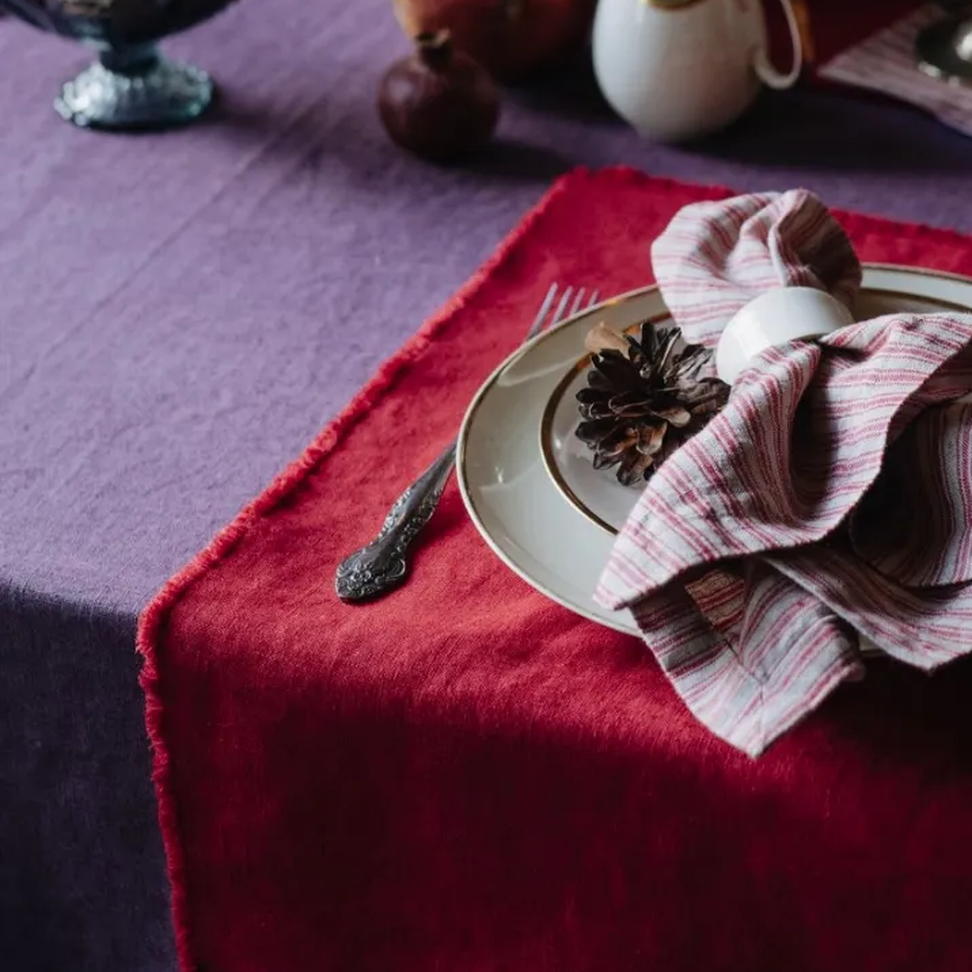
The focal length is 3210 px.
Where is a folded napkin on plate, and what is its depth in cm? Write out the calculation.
Location: (839, 486)
Edges: (756, 752), (853, 247)
Apparent size = sqrt((853 - 756)^2 + (752 - 247)^2) = 514 px
Physical size: about 17.1 cm
Depth = focal length * physical size / apparent size = 3210 * 17.1 / 514 = 106.8 cm
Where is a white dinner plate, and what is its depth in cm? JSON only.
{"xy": [592, 505], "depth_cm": 111.5}
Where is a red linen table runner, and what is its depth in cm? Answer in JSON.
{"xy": [801, 870], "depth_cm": 106.3}
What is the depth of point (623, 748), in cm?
107.1
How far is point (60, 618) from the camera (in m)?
1.146
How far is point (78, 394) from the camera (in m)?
1.259
